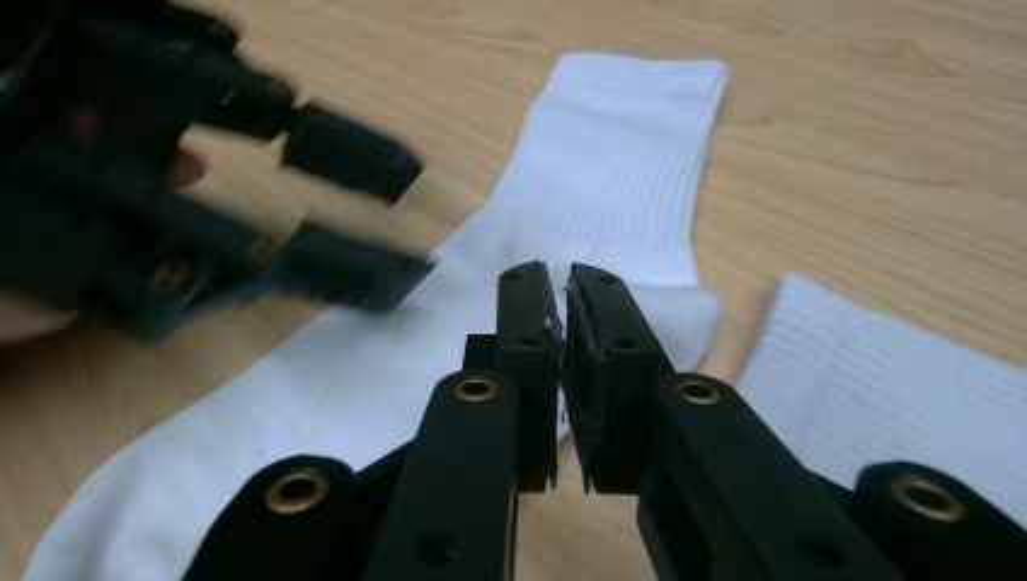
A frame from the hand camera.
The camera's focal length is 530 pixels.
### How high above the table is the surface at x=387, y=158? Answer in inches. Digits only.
1.2

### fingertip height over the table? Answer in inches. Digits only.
1.8

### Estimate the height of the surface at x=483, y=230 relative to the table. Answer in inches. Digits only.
0.0

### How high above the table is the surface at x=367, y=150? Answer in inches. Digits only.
1.4

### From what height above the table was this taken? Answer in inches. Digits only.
5.6

